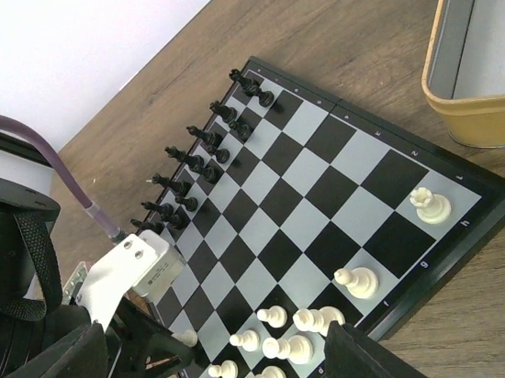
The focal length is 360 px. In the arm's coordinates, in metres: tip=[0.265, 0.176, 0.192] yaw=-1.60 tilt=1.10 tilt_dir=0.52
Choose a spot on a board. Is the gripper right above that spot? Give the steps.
Board: at (308, 201)
Where the gripper would land: (435, 365)
Offset right in the picture: about -0.058 m
Offset up in the picture: about 0.119 m
Picture right, in the arm's axes = (cos(yaw), sin(yaw)) = (cos(-1.60), sin(-1.60)) = (-0.029, -1.000)
Picture up, in the arm's axes = (-sin(yaw), cos(yaw)) = (1.000, -0.029)
Move = offset right * picture right + offset up * picture up = -0.058 * (-0.029, -1.000) + 0.119 * (1.000, -0.029) = (0.121, 0.055) m
Target = tip + move = (0.265, 0.176) + (0.121, 0.055) = (0.386, 0.231) m
Length of the move = sqrt(0.121^2 + 0.055^2) = 0.133 m
Lined up (within 0.02 m)? 0.133 >= 0.02, so no
